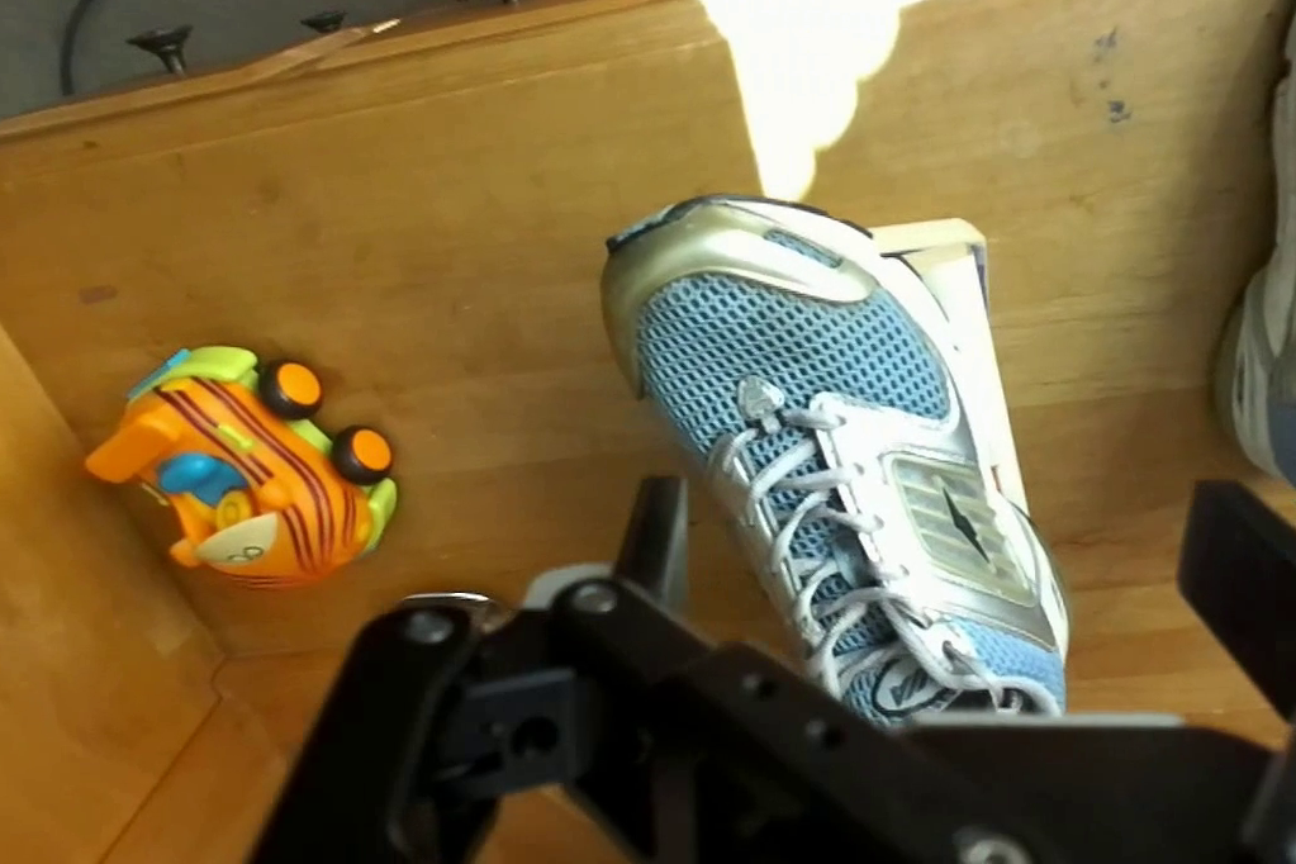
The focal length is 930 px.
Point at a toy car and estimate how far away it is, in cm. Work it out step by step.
Pixel: (270, 459)
Edges: (145, 378), (350, 561)
Size in pixels = √((350 - 145)² + (561 - 378)²) = 275 px
Actual size ≈ 11.7 cm
Distance from the camera = focal length · actual size / size in pixels = 930 · 11.7 / 275 = 39.6 cm
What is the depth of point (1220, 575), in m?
0.147
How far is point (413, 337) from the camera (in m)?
0.420
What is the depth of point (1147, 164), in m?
0.355
